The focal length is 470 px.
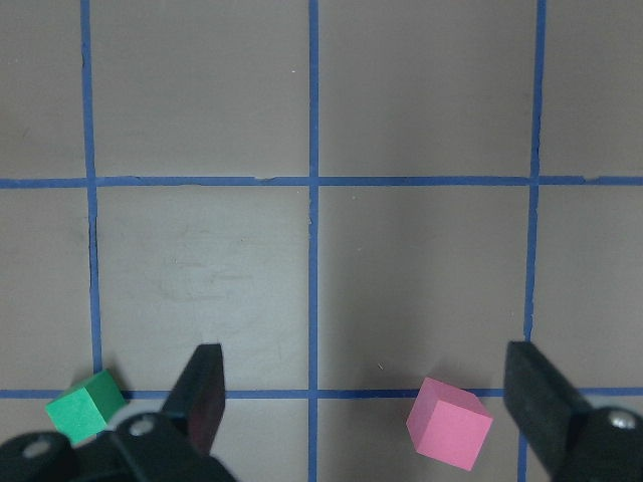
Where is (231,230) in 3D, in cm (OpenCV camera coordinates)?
(-10.6, -0.9, 51.0)

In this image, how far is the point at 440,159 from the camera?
0.505 metres

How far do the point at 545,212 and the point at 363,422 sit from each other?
1.010ft

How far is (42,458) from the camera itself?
0.089 meters

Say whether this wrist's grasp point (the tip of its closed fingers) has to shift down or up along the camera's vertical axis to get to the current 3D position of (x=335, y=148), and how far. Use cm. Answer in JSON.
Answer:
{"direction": "up", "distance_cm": 13.6}

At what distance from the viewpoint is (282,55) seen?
49.4 cm

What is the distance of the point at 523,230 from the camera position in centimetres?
51.3

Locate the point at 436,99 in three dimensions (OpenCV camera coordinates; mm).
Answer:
(114, -148, 500)

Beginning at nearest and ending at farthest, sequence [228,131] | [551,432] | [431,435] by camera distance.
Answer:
[551,432]
[431,435]
[228,131]

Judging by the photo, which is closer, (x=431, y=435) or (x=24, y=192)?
(x=431, y=435)

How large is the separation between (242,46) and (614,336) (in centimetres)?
51.7

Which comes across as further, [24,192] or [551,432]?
[24,192]

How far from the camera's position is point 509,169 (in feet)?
1.663

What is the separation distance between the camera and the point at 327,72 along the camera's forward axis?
496 millimetres

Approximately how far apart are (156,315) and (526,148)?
443 millimetres

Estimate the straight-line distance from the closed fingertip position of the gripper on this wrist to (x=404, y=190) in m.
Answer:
0.367

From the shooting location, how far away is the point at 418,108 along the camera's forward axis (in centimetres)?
50.0

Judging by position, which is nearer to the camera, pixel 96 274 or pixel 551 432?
pixel 551 432

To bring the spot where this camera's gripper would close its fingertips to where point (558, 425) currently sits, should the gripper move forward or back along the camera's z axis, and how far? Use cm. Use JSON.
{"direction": "back", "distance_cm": 4.9}

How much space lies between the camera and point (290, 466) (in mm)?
534

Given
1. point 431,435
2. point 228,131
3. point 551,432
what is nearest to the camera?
point 551,432

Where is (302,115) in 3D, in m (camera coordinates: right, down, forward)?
(-0.028, -0.131, 0.500)

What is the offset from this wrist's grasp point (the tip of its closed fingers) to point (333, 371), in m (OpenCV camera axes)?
(-0.008, 0.109, 0.366)

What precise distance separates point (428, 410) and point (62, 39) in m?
0.541

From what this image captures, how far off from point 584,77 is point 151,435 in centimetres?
55.0

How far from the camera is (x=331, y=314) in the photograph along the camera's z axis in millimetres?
519

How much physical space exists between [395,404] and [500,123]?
330 mm
